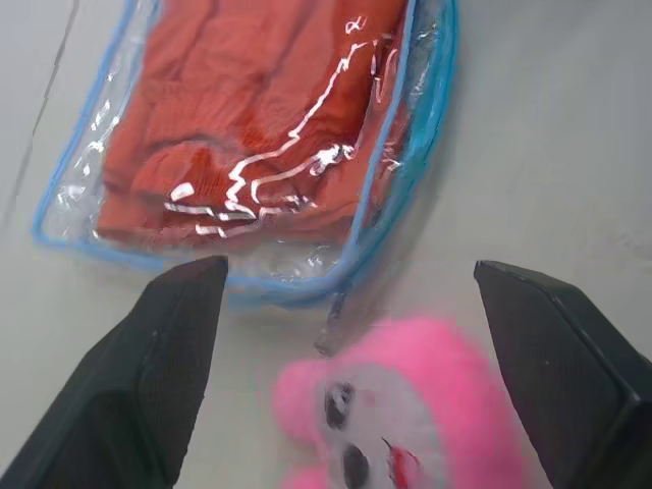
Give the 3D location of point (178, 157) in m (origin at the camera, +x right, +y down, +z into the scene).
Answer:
(-0.076, -0.046, 0.207)

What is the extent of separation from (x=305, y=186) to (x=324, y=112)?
0.119 feet

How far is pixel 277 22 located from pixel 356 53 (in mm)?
54

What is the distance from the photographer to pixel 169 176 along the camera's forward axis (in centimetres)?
20.5

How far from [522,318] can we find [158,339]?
0.068 m

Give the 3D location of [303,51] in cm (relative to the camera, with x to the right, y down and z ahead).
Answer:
(-1.2, -9.8, 20.2)

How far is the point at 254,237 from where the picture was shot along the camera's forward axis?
0.625 ft

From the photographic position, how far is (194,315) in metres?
0.075

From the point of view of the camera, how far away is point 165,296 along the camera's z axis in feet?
0.235

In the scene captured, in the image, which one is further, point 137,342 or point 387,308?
point 387,308

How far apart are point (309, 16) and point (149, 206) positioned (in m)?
0.129

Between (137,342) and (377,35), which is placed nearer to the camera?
(137,342)

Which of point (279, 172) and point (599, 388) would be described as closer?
point (599, 388)

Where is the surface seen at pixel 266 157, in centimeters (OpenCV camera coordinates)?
(-2.8, -4.2, 19.1)

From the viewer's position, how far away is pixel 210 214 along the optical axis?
19.4 centimetres

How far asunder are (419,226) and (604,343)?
128mm

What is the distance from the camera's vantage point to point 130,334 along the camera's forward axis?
0.063 metres

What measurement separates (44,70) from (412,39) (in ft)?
1.150

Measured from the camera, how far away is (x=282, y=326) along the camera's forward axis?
0.191 metres

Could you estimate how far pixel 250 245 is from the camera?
7.58 inches

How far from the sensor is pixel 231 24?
0.737 feet
